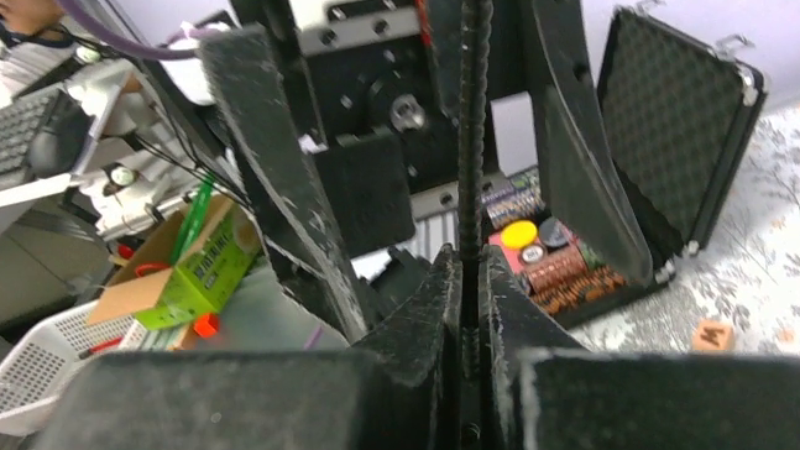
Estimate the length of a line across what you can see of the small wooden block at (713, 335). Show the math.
Real size ≈ 3.6 cm
Edge pixels: (693, 335), (733, 335)
Size in the image = 733 - 693 = 40 px
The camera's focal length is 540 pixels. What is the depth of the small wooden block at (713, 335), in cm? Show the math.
Depth = focal length × real size / size in the image = 540 × 3.6 / 40 = 48.6 cm
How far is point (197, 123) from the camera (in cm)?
49.8
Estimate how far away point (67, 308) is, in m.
2.669
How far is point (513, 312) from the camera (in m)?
0.093
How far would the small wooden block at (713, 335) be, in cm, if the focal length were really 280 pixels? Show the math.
Depth = focal length × real size / size in the image = 280 × 3.6 / 40 = 25.2 cm
